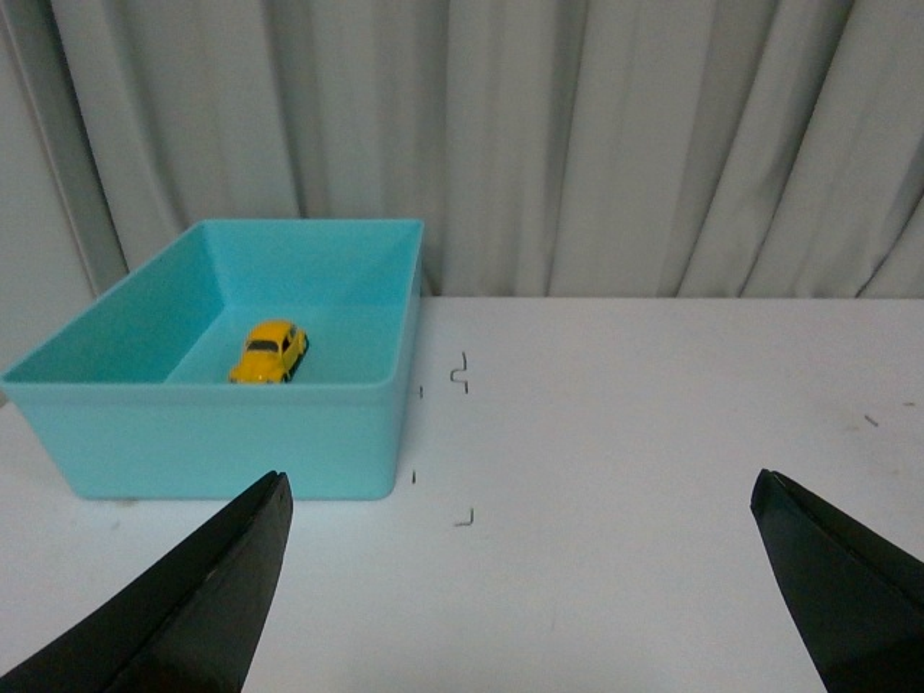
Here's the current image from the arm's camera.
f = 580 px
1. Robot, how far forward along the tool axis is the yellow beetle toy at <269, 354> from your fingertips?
Approx. 353 mm
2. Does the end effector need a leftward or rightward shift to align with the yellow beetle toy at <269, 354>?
Left
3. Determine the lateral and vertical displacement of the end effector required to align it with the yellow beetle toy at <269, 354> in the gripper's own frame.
Left 174 mm / down 179 mm
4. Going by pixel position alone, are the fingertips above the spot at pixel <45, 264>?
No
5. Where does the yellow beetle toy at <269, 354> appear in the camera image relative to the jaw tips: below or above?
Above
